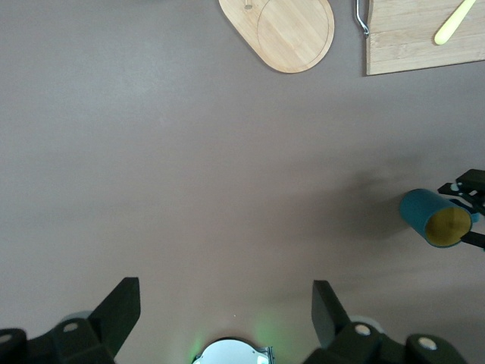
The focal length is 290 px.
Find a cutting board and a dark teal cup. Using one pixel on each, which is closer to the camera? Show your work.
Cutting board: at (403, 26), depth ~ 47.8 cm
Dark teal cup: at (438, 220), depth ~ 55.4 cm
Compare the depths: 47.8 < 55.4
Answer: cutting board
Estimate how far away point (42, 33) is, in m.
0.50
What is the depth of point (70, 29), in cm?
50.1
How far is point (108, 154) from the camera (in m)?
0.57
